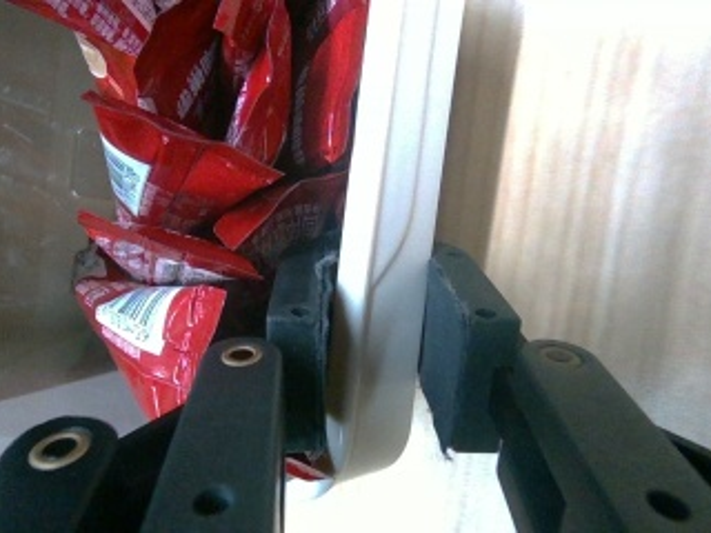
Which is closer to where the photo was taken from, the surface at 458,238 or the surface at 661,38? The surface at 661,38
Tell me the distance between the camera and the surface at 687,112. Roughly 10.3 cm
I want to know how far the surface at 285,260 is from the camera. Roughly 9.5 cm
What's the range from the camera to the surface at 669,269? Roughly 10.5 cm
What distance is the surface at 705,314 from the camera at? Roughly 10.1 cm
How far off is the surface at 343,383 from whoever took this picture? Roughly 8.9 cm
